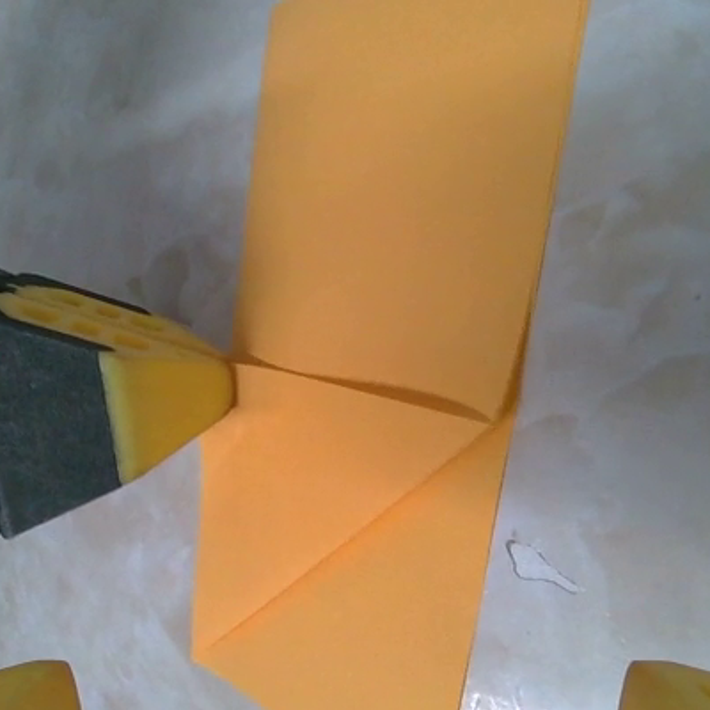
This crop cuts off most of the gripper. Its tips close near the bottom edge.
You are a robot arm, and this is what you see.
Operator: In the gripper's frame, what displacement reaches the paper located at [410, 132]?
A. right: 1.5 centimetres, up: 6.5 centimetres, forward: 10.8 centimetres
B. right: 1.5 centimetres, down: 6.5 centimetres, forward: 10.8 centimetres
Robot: A.
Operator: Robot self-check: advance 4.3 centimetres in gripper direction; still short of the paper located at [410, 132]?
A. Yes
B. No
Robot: A.
